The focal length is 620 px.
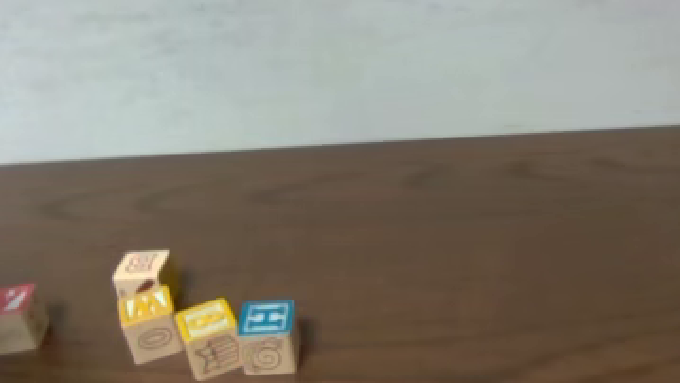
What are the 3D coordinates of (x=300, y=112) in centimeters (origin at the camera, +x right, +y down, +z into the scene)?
(-3.7, -7.5, 60.1)

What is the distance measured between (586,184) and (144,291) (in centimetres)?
34.4

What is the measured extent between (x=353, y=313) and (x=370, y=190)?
0.532 feet

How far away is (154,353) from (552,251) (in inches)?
10.45

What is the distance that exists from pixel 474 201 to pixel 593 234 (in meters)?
0.097

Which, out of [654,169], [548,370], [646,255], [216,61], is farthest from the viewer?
[216,61]

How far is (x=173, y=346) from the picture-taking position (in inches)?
14.28

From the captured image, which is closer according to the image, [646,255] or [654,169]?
[646,255]

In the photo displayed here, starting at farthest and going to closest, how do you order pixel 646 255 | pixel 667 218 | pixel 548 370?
pixel 667 218, pixel 646 255, pixel 548 370

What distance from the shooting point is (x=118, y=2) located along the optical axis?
22.37 inches

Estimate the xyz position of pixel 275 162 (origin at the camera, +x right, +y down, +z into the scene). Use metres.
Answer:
(-0.060, -0.027, 0.592)

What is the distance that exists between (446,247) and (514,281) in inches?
2.34

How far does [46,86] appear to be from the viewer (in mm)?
612

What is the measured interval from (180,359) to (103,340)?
5.9 cm

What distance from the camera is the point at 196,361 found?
33.9 cm

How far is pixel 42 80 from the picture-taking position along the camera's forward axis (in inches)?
24.03

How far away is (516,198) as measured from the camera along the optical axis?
0.482 metres

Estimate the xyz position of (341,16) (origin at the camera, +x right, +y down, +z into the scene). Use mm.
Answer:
(3, -154, 555)

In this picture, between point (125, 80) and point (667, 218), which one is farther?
point (125, 80)

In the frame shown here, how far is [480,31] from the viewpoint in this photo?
1.802 feet

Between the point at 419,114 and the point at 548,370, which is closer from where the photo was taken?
the point at 548,370

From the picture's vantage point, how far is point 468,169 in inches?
21.04

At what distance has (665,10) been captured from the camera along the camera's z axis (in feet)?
1.728
